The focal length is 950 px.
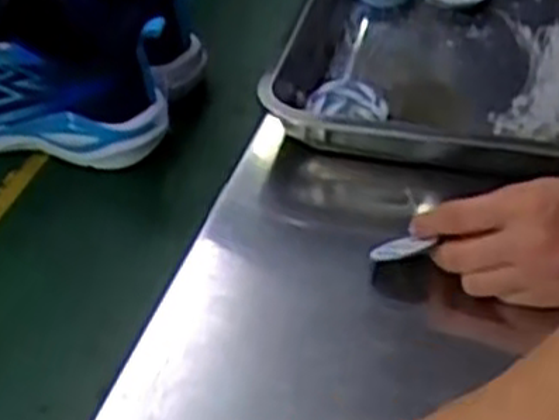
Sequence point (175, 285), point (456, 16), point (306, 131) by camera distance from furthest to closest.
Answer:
point (456, 16)
point (306, 131)
point (175, 285)

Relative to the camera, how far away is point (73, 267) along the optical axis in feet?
2.18

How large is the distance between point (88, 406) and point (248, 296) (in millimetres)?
116

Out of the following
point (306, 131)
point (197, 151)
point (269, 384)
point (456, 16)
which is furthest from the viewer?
point (456, 16)

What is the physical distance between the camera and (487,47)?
0.80 meters

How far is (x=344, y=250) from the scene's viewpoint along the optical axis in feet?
2.11

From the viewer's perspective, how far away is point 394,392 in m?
0.52

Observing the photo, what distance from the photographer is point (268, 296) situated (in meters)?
0.59

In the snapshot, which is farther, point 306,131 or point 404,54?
point 404,54

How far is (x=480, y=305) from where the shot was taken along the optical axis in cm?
55.7

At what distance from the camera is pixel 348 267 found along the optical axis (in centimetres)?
62.1

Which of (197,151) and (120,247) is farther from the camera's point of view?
(197,151)

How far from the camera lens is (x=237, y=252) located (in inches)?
24.05

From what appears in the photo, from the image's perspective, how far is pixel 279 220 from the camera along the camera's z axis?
2.216ft

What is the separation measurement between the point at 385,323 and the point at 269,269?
0.282ft

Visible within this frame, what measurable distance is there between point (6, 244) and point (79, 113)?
11.1cm

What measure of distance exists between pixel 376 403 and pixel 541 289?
11.7 cm

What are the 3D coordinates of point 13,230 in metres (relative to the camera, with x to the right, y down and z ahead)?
(-0.198, 0.015, 0.700)

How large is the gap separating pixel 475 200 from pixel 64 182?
0.34m

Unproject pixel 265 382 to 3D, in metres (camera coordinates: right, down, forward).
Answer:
(-0.008, 0.095, 0.524)

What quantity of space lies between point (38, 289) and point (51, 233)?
0.208 feet

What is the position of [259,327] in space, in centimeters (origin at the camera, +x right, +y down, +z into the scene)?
(-1.2, 7.0, 56.6)

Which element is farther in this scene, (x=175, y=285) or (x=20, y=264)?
(x=20, y=264)
